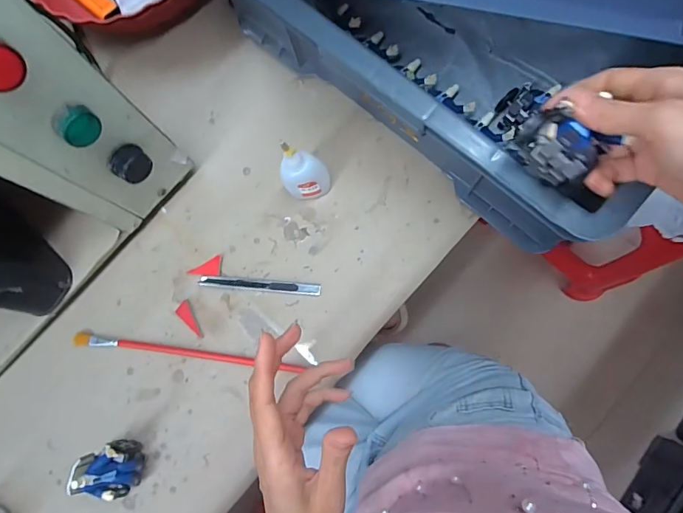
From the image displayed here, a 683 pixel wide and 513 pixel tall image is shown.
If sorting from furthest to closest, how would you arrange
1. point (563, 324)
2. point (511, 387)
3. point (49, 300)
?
point (563, 324) > point (511, 387) > point (49, 300)

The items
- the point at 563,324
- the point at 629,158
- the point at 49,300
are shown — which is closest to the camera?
the point at 629,158

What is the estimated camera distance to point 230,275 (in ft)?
1.461

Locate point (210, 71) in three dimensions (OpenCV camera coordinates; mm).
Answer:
(-144, -202, 478)

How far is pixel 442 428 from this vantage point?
43.9 centimetres

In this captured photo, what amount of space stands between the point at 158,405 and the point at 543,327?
99.8cm

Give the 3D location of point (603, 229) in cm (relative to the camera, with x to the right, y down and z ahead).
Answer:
(18.3, -1.9, 30.5)

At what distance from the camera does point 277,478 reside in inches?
10.32

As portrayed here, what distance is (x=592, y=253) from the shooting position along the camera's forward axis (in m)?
1.107

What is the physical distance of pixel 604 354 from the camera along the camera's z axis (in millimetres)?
1093

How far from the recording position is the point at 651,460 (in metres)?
1.029

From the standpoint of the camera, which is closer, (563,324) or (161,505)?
(161,505)

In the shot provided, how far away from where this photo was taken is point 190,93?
1.557 feet

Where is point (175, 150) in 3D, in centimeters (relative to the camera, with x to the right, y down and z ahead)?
(-16.2, -10.3, 41.9)

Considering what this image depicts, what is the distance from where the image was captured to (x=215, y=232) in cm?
45.6

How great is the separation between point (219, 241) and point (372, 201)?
0.546 ft

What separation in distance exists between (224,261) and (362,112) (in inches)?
8.43

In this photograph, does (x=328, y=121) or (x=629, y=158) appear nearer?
(x=629, y=158)

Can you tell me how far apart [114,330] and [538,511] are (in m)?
0.423

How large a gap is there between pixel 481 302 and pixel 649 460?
21.18 inches

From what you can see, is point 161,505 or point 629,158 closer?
point 629,158

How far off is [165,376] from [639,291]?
3.690 ft

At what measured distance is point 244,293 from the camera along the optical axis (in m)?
0.444
